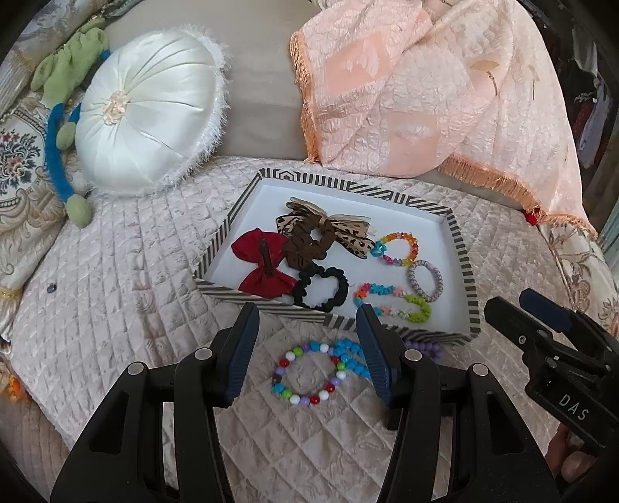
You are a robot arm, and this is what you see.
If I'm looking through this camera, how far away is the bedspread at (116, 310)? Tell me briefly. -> Looking through the camera, the bedspread at (116, 310) is about 23.1 cm away.
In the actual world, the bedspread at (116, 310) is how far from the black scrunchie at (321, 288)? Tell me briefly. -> Going straight from the bedspread at (116, 310) to the black scrunchie at (321, 288) covers 26.9 cm.
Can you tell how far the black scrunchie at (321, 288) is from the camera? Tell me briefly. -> The z-distance from the camera to the black scrunchie at (321, 288) is 27.6 cm.
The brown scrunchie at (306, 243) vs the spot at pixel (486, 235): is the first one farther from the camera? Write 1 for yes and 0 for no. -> 0
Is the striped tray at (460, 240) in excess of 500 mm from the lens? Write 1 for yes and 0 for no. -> 0
